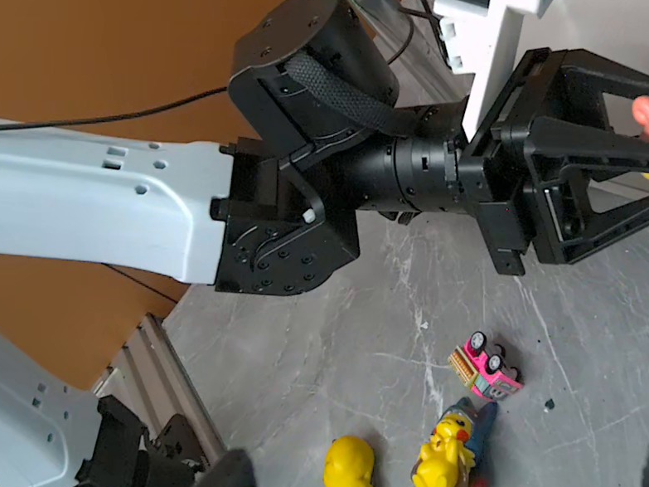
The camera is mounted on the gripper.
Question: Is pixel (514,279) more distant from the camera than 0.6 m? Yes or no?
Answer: No.

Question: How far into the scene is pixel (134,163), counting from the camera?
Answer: About 0.317 m.

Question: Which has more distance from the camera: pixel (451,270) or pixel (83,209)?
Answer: Pixel (451,270).

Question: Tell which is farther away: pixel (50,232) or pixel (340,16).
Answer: Pixel (50,232).

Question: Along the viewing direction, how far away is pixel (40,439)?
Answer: About 0.445 m.

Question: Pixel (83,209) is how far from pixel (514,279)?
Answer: About 0.306 m.

